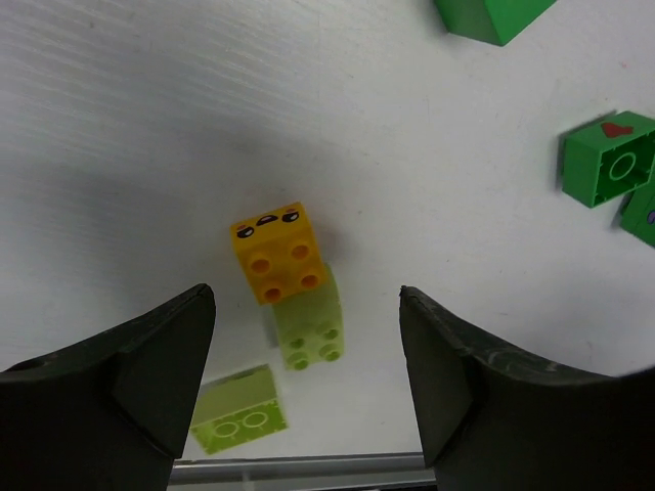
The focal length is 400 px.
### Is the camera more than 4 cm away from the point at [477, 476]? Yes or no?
Yes

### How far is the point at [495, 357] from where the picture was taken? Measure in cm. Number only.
8.1

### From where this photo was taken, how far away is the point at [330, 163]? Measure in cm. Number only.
16.4

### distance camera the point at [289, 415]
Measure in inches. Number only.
10.2

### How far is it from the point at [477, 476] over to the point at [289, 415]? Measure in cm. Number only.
19.9

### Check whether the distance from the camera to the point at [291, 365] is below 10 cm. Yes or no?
No

